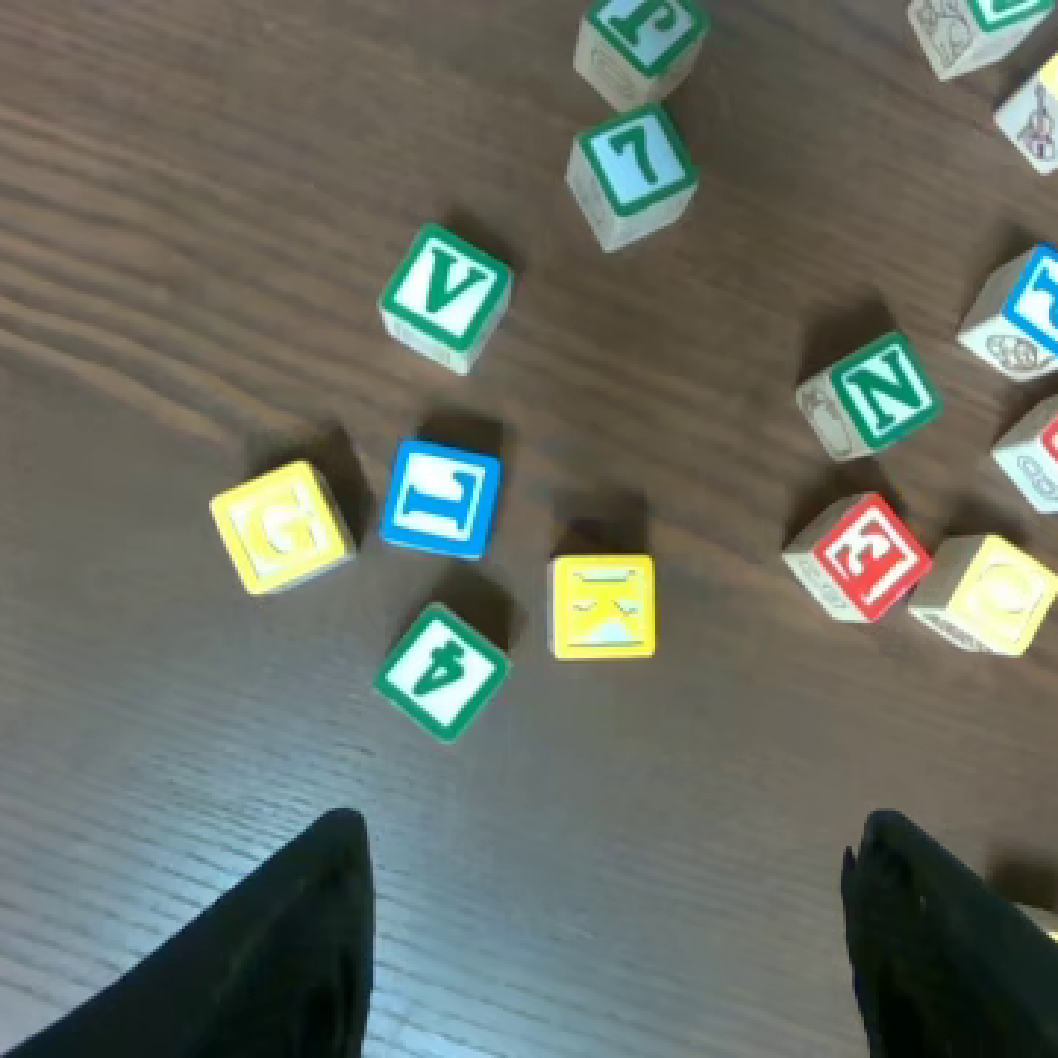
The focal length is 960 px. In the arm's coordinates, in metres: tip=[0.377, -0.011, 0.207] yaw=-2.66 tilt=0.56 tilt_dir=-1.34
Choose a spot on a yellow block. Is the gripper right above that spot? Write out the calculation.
Yellow block: pixel (601, 583)
Where the gripper would land: (495, 693)
Offset right in the image ≈ 0.029 m
Offset up in the image ≈ 0.034 m
Image right, in the arm's axes = (cos(yaw), sin(yaw)) = (cos(-2.66), sin(-2.66)) = (-0.886, -0.463)
Image up, in the arm's axes = (-sin(yaw), cos(yaw)) = (0.463, -0.886)
Move = offset right × image right + offset up × image up = 0.029 × (-0.886, -0.463) + 0.034 × (0.463, -0.886) = (-0.010, -0.044) m
Target = tip + move = (0.377, -0.011) + (-0.010, -0.044) = (0.367, -0.055) m
Distance to move = √((-0.010)² + (-0.044)²) = 0.045 m
Lined up (within 0.02 m)? 0.045 ≥ 0.02, so no
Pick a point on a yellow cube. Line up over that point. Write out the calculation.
Yellow cube: pixel (280, 524)
Where the gripper would land: (495, 693)
Offset right in the image ≈ -0.063 m
Offset up in the image ≈ 0.050 m
Image right, in the arm's axes = (cos(yaw), sin(yaw)) = (cos(-2.66), sin(-2.66)) = (-0.886, -0.463)
Image up, in the arm's axes = (-sin(yaw), cos(yaw)) = (0.463, -0.886)
Move = offset right × image right + offset up × image up = -0.063 × (-0.886, -0.463) + 0.050 × (0.463, -0.886) = (0.079, -0.015) m
Target = tip + move = (0.377, -0.011) + (0.079, -0.015) = (0.456, -0.026) m
Distance to move = √(0.079² + (-0.015)²) = 0.080 m
Lined up before moving (within 0.02 m)? 0.080 ≥ 0.02, so no
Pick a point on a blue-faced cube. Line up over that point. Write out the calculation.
Blue-faced cube: pixel (1030, 324)
Where the gripper would land: (495, 693)
Offset right in the image ≈ 0.167 m
Offset up in the image ≈ 0.119 m
Image right, in the arm's axes = (cos(yaw), sin(yaw)) = (cos(-2.66), sin(-2.66)) = (-0.886, -0.463)
Image up, in the arm's axes = (-sin(yaw), cos(yaw)) = (0.463, -0.886)
Move = offset right × image right + offset up × image up = 0.167 × (-0.886, -0.463) + 0.119 × (0.463, -0.886) = (-0.093, -0.183) m
Target = tip + move = (0.377, -0.011) + (-0.093, -0.183) = (0.284, -0.194) m
Distance to move = √((-0.093)² + (-0.183)²) = 0.205 m
Lined up before moving (within 0.02 m)? 0.205 ≥ 0.02, so no
